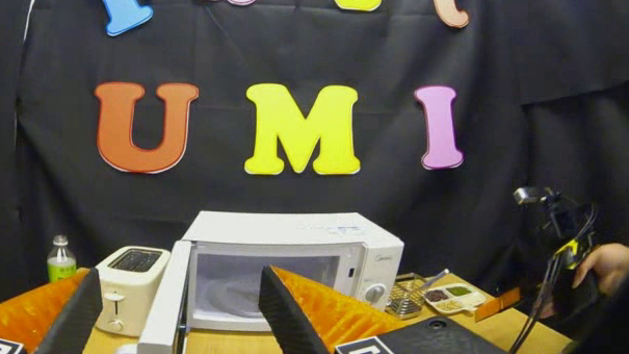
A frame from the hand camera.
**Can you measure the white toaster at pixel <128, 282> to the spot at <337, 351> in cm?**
~50.5 cm

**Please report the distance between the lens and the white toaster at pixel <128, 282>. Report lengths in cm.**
It's about 46.5 cm away.

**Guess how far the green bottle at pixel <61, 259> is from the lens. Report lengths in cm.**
The green bottle at pixel <61, 259> sits about 47.3 cm away.

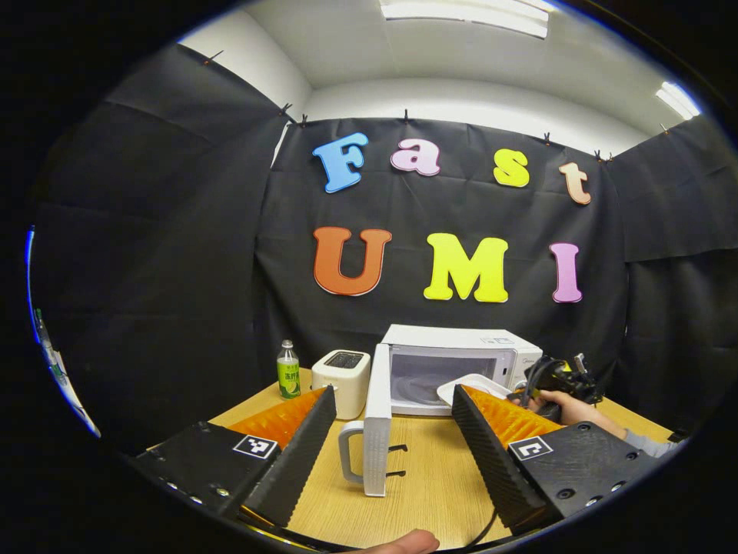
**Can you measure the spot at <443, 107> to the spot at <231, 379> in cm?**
~174.5 cm

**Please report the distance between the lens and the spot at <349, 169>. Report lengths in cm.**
It's about 97.1 cm away.

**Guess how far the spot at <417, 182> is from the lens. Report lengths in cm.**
The spot at <417, 182> sits about 93.1 cm away.

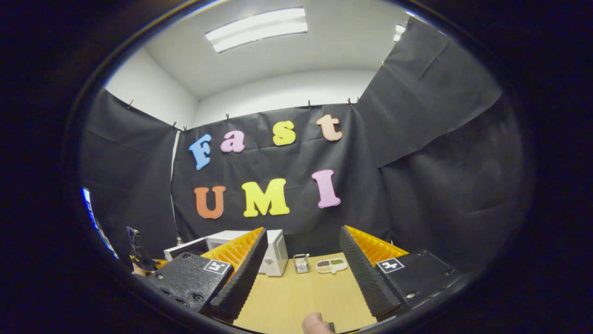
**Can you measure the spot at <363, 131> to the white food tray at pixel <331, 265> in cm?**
~112.8 cm

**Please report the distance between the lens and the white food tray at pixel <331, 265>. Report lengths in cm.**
It's about 64.2 cm away.

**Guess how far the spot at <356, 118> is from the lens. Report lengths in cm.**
The spot at <356, 118> sits about 118.6 cm away.

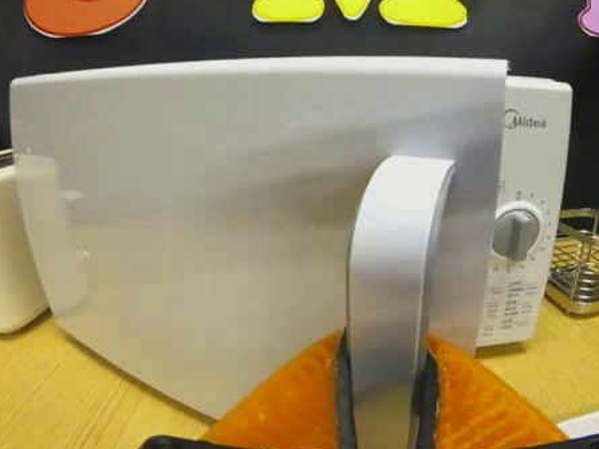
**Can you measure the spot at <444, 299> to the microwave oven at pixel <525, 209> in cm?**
~15.4 cm

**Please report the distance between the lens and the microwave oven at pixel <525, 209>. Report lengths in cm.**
It's about 24.9 cm away.

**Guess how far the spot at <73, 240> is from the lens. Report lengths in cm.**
The spot at <73, 240> sits about 22.2 cm away.

